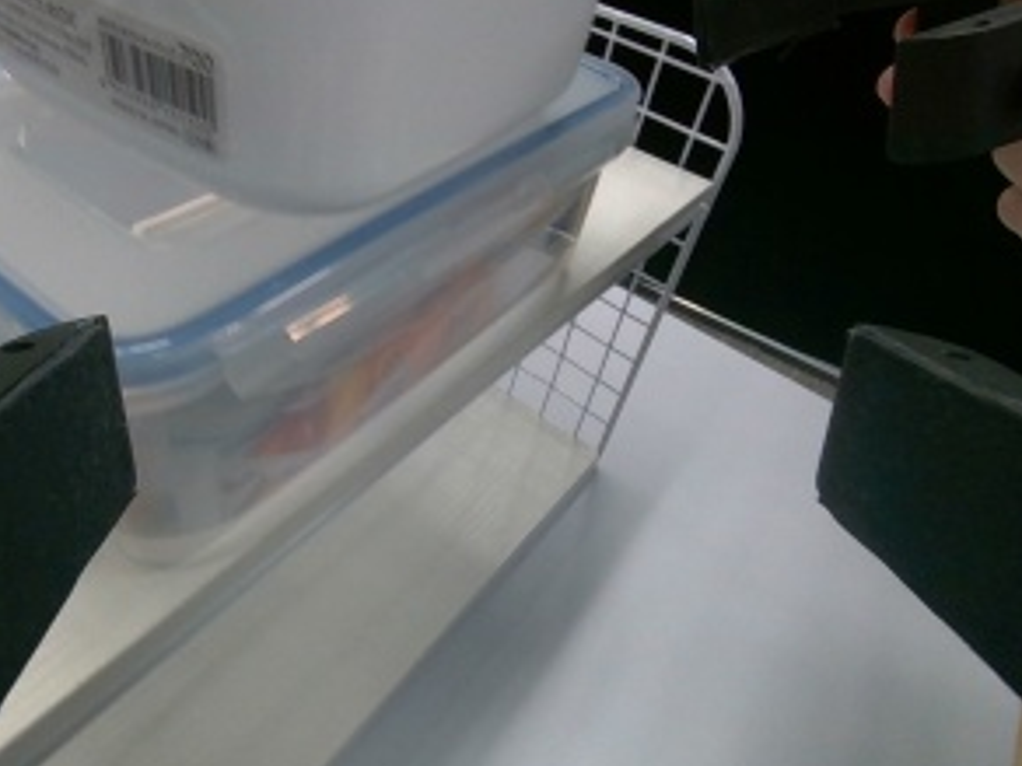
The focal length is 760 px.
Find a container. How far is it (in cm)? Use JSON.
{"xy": [302, 71], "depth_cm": 12.4}
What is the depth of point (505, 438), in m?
0.463
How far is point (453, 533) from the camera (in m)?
0.409
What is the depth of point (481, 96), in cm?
16.4
